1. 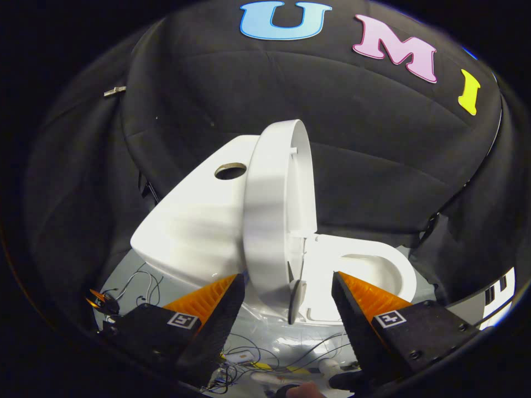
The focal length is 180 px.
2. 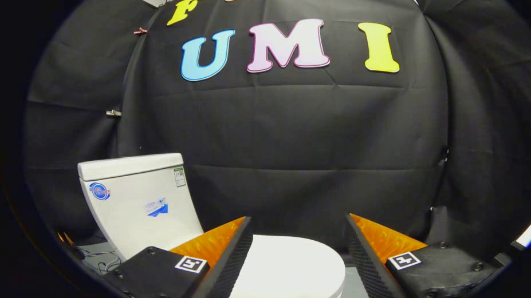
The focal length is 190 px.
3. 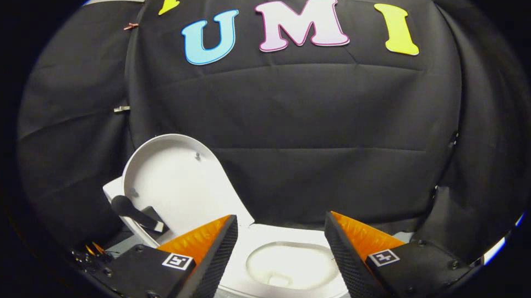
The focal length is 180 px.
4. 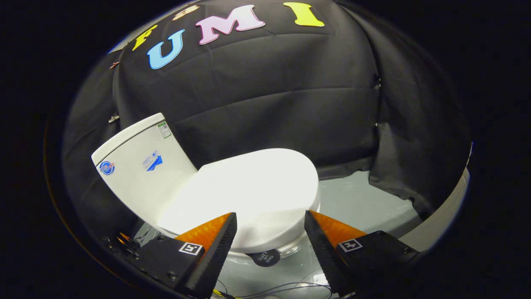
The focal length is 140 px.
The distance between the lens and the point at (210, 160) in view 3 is fifty-five centimetres.
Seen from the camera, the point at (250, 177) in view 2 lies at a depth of eighty centimetres.
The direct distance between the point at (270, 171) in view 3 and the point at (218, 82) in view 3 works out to fifty-two centimetres.
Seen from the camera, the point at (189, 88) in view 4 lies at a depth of sixty-one centimetres.
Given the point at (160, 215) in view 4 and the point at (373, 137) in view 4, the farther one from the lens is the point at (373, 137) in view 4.
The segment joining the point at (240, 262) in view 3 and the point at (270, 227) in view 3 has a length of seventeen centimetres.
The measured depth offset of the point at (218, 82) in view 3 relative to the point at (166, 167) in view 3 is thirty-one centimetres.
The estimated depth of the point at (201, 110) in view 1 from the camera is fifty-seven centimetres.
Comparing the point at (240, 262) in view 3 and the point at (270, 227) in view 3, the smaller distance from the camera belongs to the point at (240, 262) in view 3.
